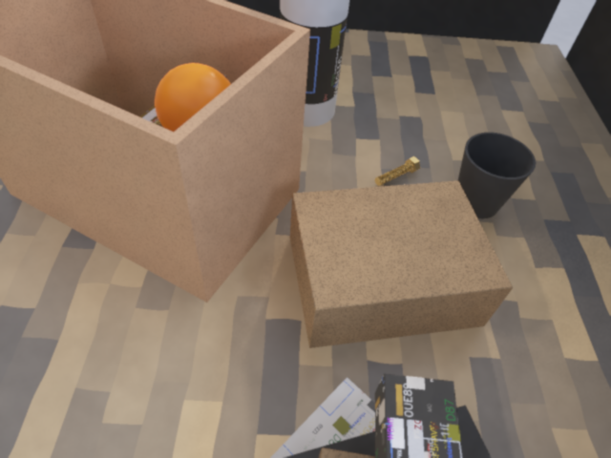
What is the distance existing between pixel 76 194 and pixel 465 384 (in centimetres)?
43.6

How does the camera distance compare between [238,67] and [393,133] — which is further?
[393,133]

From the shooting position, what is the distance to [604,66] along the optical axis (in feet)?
2.681

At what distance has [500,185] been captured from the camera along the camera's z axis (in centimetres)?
54.6

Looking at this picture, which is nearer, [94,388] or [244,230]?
[94,388]

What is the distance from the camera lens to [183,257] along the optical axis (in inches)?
18.03

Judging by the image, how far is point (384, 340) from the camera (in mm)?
491

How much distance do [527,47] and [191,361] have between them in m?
0.835

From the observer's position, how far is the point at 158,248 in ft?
1.554

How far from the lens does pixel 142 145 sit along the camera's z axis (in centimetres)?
35.9

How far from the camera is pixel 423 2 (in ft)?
3.083

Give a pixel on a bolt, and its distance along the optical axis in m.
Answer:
(399, 171), 0.636 m

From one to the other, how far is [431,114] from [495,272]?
364 mm

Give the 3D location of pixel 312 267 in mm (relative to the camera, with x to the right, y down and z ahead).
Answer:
(7, 37, 448)

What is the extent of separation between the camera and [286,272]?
537 millimetres

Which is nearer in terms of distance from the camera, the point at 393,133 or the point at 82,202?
the point at 82,202

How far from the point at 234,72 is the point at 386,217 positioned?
232 mm

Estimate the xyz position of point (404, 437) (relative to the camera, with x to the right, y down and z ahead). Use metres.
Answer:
(0.062, 0.132, 0.298)
